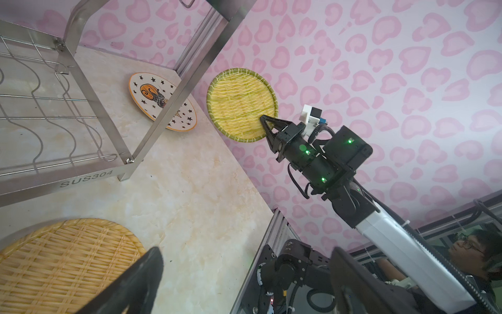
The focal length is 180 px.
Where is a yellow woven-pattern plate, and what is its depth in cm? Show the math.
Location: (241, 95)
Edges: (222, 133), (260, 75)
Apparent span = √((260 - 222)² + (133 - 75)²) = 69 px
Actual span ≈ 17.2 cm
Distance from the camera = focal length × actual span / apparent span = 180 × 17.2 / 69 = 44.9 cm
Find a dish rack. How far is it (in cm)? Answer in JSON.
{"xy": [63, 148], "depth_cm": 30.5}
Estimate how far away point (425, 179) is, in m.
0.558
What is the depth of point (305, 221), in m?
0.744
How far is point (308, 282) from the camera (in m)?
0.385
